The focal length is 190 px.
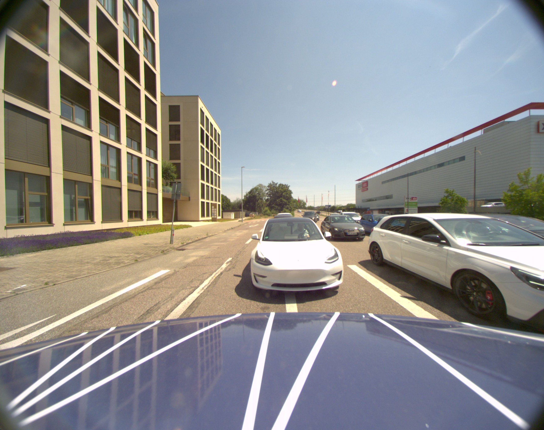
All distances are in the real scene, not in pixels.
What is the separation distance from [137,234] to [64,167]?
6198 mm

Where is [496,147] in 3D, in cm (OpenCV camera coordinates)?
(6803, -2120, 5825)

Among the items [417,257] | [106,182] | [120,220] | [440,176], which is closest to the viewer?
[417,257]

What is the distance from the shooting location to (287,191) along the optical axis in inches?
3134

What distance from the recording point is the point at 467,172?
67299 millimetres

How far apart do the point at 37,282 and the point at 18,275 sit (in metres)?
1.21

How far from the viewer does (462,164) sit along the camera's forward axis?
69129mm

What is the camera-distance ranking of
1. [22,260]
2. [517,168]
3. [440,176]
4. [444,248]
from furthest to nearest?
[440,176], [517,168], [22,260], [444,248]

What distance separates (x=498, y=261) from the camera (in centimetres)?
265

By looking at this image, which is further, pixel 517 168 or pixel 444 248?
pixel 517 168

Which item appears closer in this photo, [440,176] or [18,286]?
[18,286]

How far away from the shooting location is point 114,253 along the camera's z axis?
8816 millimetres

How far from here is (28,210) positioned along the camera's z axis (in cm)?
1094

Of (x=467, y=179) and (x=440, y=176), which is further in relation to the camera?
(x=440, y=176)

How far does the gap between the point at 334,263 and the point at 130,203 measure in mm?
21256

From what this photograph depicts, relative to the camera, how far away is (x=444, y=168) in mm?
76905

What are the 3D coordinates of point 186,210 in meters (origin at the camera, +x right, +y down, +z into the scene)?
(-15.98, -1.31, 35.21)

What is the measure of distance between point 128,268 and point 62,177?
11.3m

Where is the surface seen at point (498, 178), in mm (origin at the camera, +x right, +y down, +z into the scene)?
(67993, -11438, 57521)

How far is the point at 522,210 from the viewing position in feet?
84.7

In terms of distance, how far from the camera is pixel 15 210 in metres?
10.7

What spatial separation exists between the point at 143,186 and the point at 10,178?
31.9ft

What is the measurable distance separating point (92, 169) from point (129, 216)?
5.62m
